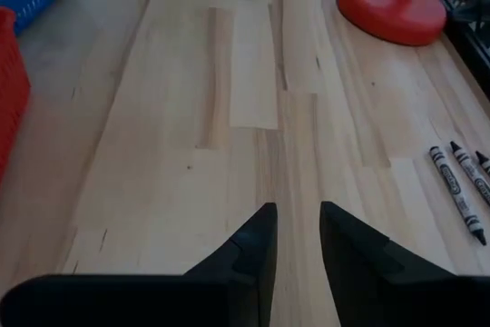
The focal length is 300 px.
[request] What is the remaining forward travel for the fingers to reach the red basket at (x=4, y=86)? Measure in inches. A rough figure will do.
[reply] about 3 in
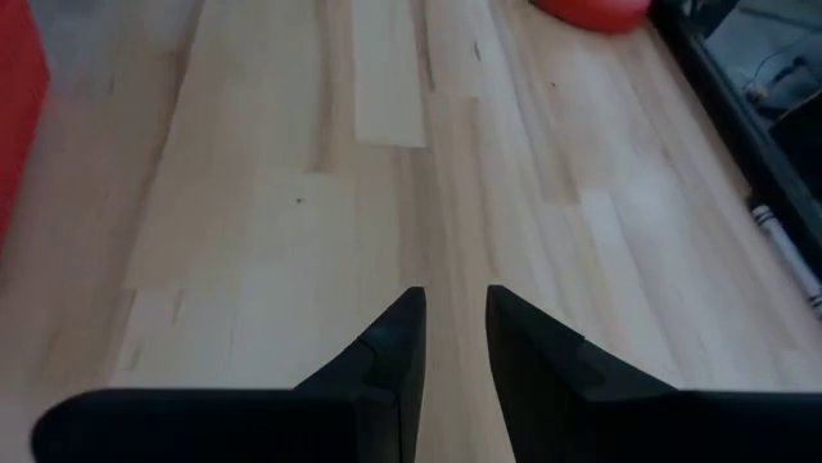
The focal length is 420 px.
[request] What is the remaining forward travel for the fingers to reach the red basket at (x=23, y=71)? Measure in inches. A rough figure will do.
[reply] about 4 in
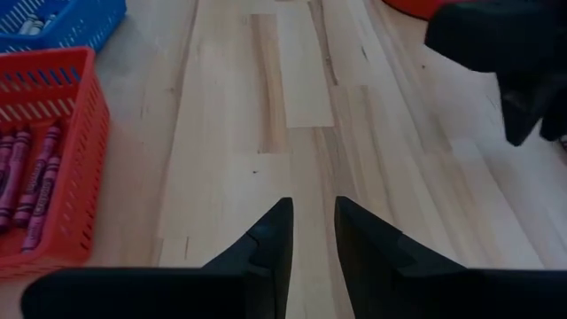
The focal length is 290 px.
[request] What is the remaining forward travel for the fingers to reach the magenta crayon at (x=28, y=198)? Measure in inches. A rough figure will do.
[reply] about 3 in
